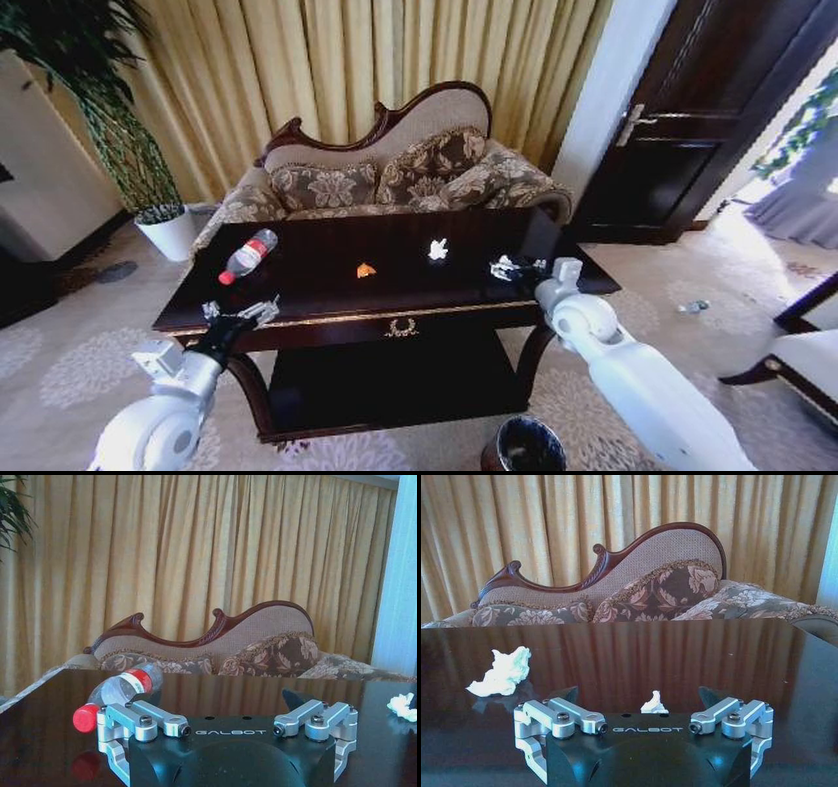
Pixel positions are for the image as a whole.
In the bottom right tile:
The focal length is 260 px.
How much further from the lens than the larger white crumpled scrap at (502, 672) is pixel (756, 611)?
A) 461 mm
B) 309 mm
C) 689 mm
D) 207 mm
C
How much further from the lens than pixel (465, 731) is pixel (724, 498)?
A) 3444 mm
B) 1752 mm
B
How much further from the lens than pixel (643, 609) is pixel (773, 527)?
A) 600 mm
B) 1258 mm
A
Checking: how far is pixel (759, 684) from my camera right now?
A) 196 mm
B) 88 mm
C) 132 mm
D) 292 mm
D
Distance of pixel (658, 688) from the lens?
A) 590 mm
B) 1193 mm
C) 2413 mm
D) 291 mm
D
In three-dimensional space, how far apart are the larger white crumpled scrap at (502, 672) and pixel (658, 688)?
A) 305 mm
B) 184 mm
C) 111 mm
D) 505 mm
B
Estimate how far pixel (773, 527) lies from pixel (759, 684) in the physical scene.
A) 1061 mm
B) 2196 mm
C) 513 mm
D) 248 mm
B
